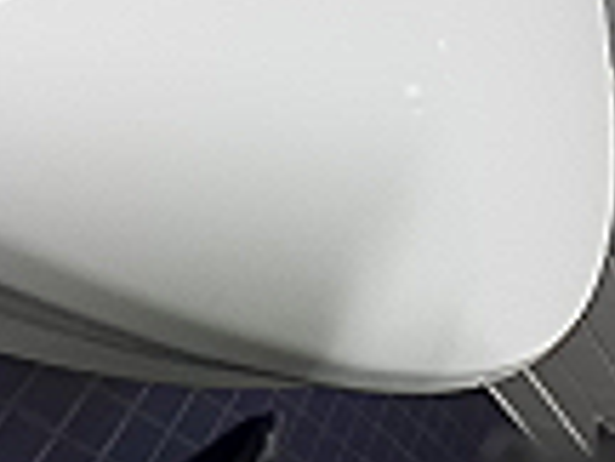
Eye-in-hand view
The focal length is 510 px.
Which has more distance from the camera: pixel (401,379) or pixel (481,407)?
pixel (481,407)
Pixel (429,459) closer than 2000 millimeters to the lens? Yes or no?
yes
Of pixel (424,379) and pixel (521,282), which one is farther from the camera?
pixel (521,282)
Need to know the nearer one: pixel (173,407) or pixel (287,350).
pixel (287,350)
